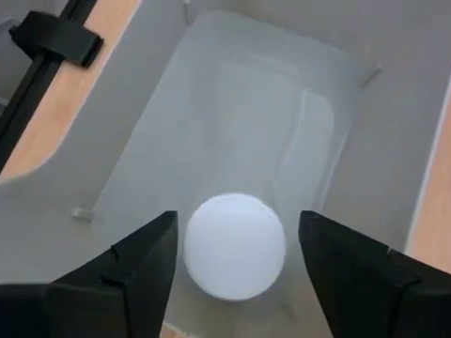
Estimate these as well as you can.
1. Which direction should the gripper move sideways to line up with the basket at pixel column 141, row 160?
1: right
2: left
2
2. Relative to where the basket at pixel column 141, row 160 is in the frame, is the bottle at pixel column 235, row 246 up or down?
1: up
2: down
2
3. To bring the basket at pixel column 141, row 160 to the bottle at pixel column 235, row 246, should the robot move it toward the left or the right side of the image?
1: left
2: right
2
4. To end up at the bottle at pixel column 235, row 246, does the basket at pixel column 141, row 160 have to move farther from the camera or closer to it?
1: closer
2: farther
1
